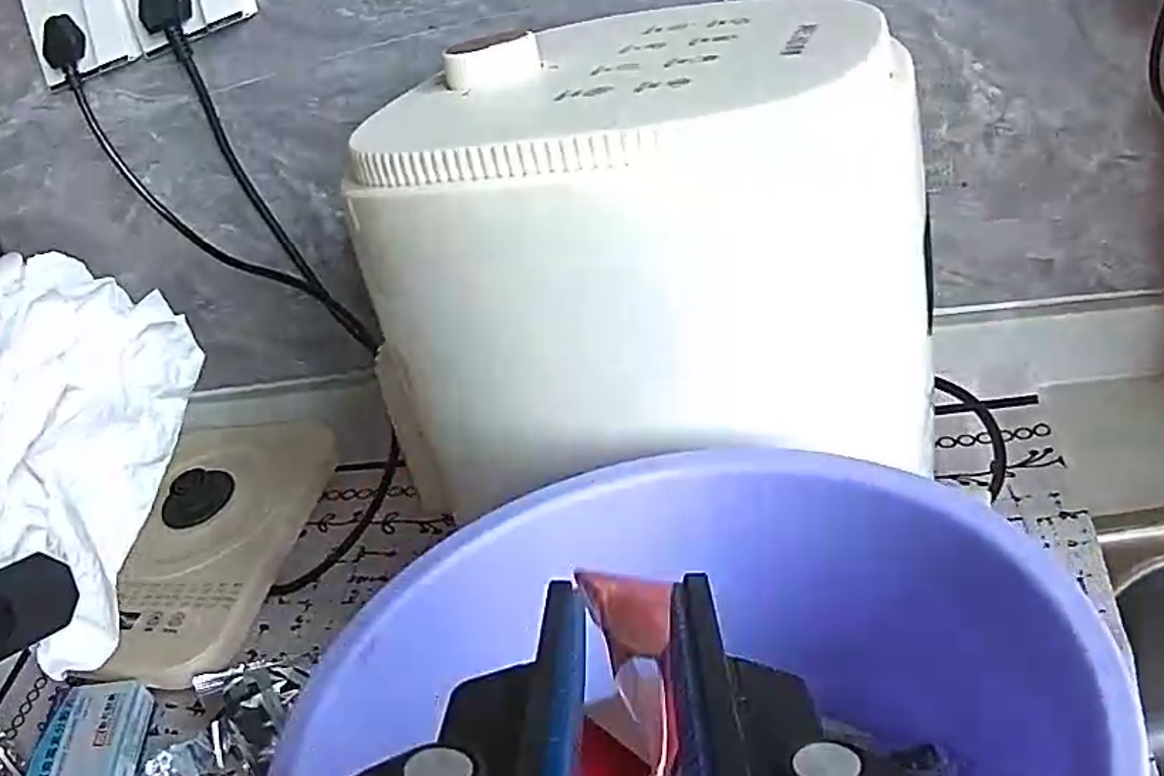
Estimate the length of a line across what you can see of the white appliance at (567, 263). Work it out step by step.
Physical span ~ 18.9 cm
Edges: (367, 284), (924, 226)
Span in the image = sqrt((924 - 367)**2 + (284 - 226)**2) = 560 px
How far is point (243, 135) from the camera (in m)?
0.489
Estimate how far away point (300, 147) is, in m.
0.490
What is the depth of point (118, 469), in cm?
18.3
